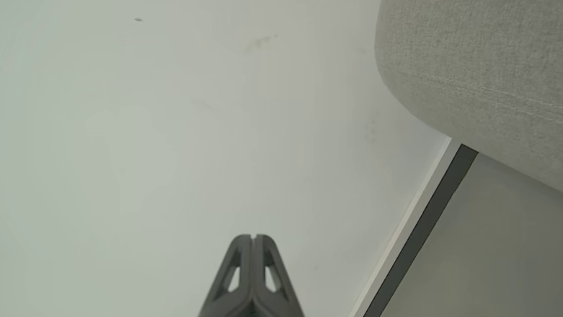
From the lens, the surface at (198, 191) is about 58.7 cm away.
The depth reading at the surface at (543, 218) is 51.6 cm.
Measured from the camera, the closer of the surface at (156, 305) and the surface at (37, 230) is the surface at (37, 230).
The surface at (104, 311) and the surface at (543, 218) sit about 76.2 cm from each other.
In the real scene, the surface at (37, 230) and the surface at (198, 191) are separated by 28.4 cm, point to point.
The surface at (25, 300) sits 58.5 cm from the camera.
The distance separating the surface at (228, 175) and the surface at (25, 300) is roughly 45.6 cm.
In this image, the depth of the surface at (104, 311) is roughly 62.2 cm.
